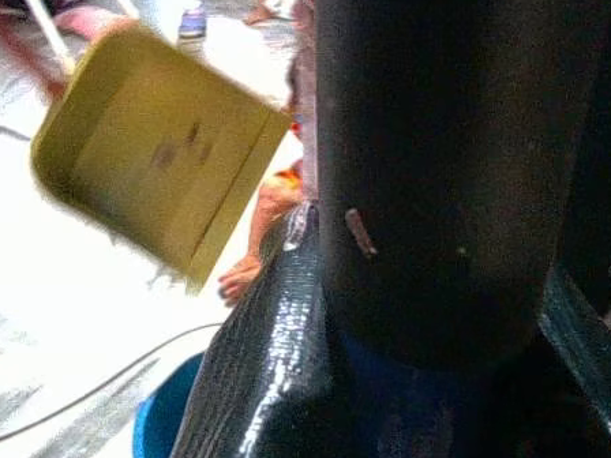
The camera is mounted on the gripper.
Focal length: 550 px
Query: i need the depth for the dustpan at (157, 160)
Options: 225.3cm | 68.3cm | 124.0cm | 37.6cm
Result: 68.3cm
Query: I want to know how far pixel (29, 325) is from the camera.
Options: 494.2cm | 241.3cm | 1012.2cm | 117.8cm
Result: 117.8cm
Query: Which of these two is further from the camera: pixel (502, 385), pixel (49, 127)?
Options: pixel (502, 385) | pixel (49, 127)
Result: pixel (49, 127)
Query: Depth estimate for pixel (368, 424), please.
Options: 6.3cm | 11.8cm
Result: 6.3cm
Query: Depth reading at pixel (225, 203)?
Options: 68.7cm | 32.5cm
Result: 68.7cm
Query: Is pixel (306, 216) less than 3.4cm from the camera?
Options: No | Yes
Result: No
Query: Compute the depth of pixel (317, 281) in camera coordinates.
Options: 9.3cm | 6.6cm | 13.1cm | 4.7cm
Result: 6.6cm
